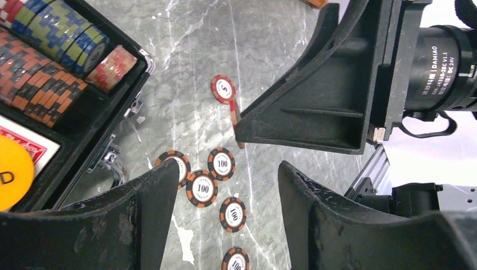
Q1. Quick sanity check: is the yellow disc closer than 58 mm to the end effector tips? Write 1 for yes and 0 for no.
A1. 0

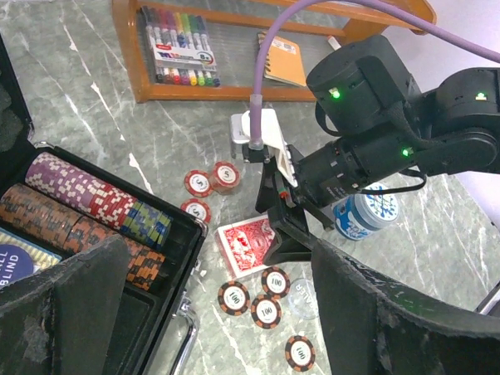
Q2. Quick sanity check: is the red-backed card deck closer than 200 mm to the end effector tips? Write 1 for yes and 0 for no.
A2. 0

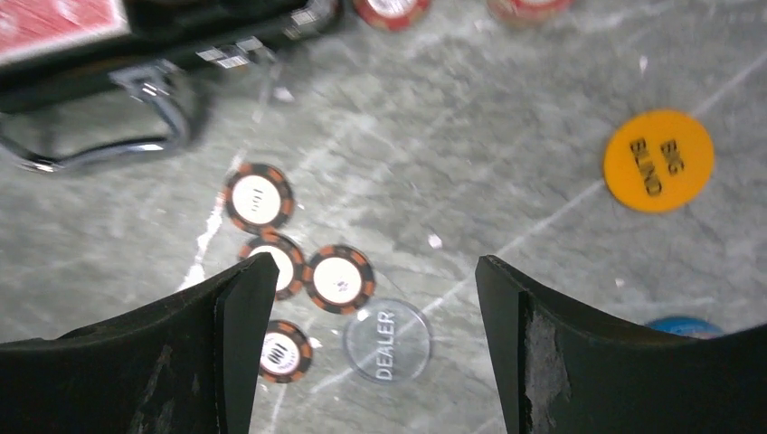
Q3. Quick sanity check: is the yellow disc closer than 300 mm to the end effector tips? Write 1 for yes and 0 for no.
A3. 1

